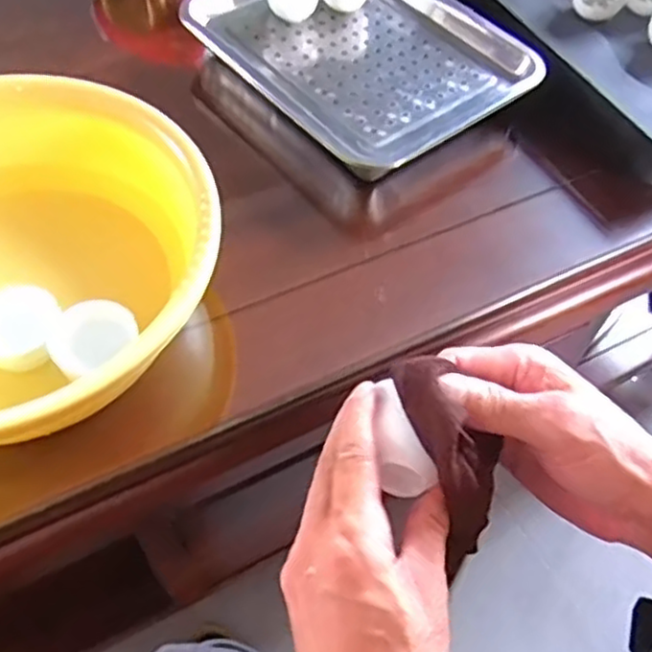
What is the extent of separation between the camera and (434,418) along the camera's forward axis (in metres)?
0.328

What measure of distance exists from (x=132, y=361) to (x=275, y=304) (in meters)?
0.147

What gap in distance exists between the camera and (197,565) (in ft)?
2.224

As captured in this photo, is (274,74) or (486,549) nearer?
(274,74)

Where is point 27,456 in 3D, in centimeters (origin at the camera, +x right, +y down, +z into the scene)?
(-21.5, 9.4, 51.0)

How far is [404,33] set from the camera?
0.684 m

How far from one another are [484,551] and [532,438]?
0.683m

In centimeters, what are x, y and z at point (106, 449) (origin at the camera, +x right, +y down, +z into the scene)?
(-16.4, 9.2, 53.0)

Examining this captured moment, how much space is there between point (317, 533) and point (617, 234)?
1.351ft

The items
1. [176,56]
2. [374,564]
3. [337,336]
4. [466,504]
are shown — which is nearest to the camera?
[374,564]

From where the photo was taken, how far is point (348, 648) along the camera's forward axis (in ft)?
0.975

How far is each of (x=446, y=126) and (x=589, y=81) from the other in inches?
5.88

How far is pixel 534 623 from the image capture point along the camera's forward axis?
0.922 metres

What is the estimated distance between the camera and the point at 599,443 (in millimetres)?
328

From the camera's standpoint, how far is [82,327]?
1.544 feet

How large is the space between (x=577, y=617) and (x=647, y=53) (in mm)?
684

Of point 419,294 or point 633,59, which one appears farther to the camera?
point 633,59

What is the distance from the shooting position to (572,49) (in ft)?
2.084

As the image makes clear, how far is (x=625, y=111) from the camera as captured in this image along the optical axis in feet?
1.950

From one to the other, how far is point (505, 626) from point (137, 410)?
62.3 cm

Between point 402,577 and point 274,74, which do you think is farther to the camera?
point 274,74

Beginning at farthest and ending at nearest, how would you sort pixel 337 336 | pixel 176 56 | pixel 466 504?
pixel 176 56
pixel 337 336
pixel 466 504

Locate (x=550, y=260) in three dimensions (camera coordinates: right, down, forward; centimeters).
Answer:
(18.6, -5.4, 58.1)
